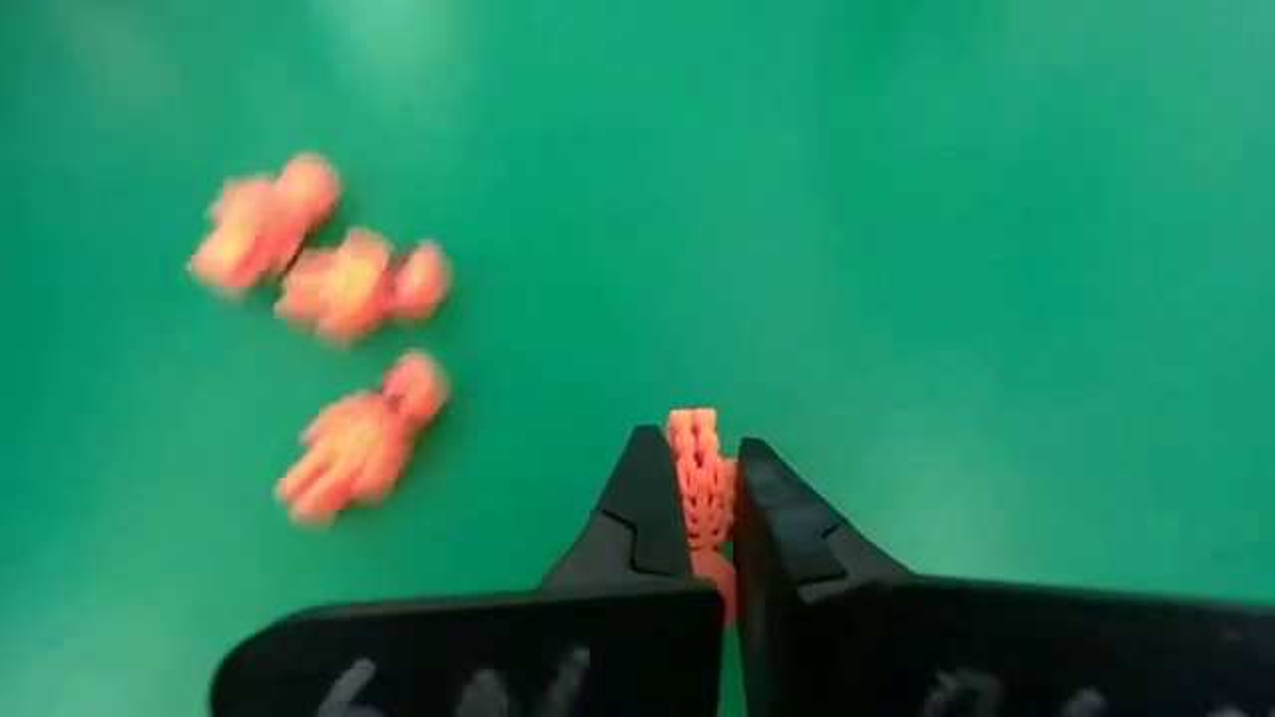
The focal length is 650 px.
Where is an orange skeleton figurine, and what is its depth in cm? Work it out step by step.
Pixel: (361, 437)
Endpoints: (298, 518), (433, 364)
Size in pixels = √((433 − 298)² + (518 − 364)²) = 205 px
Actual size ≈ 4.2 cm
Distance = focal length × actual size / size in pixels = 650 × 4.2 / 205 = 13.3 cm
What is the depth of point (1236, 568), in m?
0.12
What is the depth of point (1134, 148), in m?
0.15
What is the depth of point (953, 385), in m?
0.14
